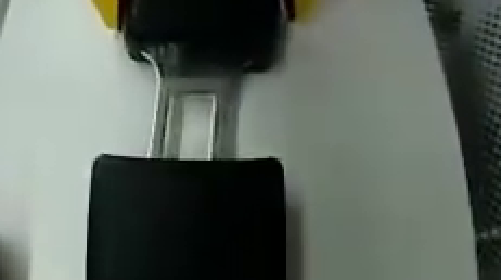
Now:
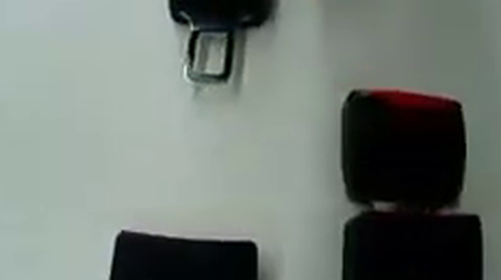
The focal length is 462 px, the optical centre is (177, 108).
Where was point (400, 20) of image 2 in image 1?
out of view
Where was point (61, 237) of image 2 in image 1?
out of view
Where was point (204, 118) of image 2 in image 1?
out of view
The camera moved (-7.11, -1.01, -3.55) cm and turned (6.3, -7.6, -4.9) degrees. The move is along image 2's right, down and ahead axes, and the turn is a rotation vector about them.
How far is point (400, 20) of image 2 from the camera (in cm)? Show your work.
In image 1: out of view, so can't triangulate
Depth ≈ 22.5 cm
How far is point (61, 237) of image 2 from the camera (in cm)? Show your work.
In image 1: out of view, so can't triangulate
Depth ≈ 18.5 cm
